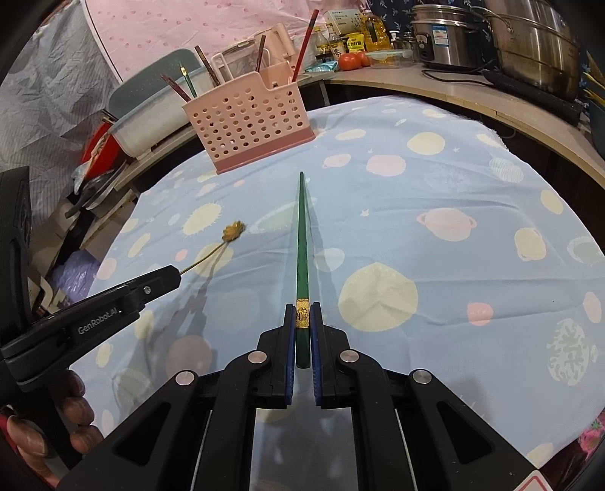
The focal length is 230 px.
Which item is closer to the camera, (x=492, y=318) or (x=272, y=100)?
(x=492, y=318)

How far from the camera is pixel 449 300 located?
0.13m

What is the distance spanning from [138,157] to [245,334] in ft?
2.72

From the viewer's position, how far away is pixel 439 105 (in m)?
0.36

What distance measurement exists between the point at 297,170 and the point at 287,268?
16.0cm

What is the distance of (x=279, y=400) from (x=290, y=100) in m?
0.38

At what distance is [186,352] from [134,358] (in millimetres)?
77

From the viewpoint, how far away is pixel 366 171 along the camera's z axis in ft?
0.81

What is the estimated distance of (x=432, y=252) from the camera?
156mm

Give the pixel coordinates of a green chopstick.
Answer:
(301, 241)

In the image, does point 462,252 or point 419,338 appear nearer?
point 419,338

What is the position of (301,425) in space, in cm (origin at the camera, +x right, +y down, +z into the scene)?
(-0.2, 9.7, 10.7)

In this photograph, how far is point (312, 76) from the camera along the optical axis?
1.969 feet

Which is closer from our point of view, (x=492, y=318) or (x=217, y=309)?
(x=492, y=318)

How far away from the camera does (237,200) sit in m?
0.29

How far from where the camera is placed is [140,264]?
27.2cm

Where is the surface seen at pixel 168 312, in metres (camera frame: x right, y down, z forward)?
(-0.132, 0.057, 0.196)

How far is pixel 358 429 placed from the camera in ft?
0.16
